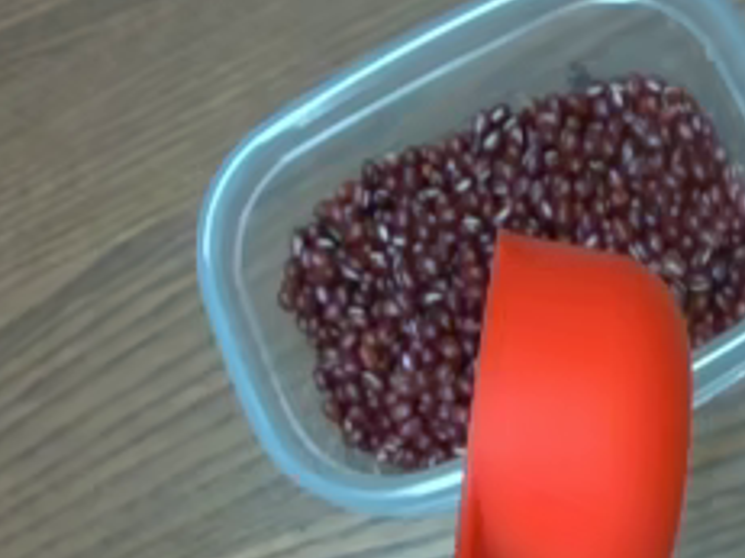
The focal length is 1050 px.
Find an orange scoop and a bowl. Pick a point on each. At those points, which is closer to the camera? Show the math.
Orange scoop: at (582, 408), depth ≈ 12.4 cm
Bowl: at (617, 14), depth ≈ 27.8 cm
Compare the depths: 12.4 < 27.8
Answer: orange scoop
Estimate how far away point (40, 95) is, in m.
0.385
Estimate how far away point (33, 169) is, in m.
0.383
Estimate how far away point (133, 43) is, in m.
0.378
